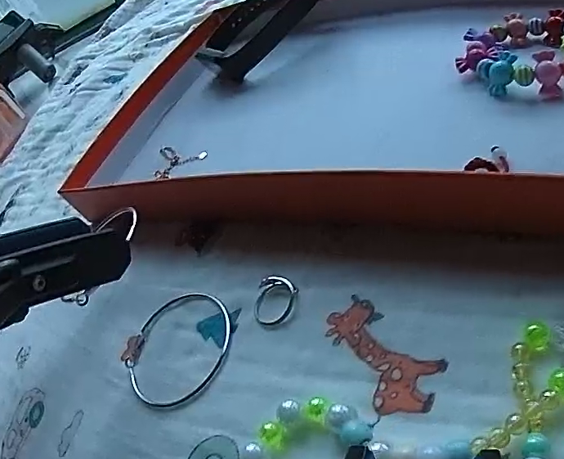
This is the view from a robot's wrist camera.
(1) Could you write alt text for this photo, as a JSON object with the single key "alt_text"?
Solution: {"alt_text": "Bracelets, a ring and strings of colourful beads lie in and around a shallow open box on a cloth printed with animals."}
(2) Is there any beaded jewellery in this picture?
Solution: Yes, there is.
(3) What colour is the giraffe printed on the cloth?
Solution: The giraffe is orange with paler spots.
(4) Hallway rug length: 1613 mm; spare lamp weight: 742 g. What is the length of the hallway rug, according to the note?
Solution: 1613 mm
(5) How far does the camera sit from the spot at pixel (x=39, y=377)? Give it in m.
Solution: Roughly 0.230 m from the viewpoint.
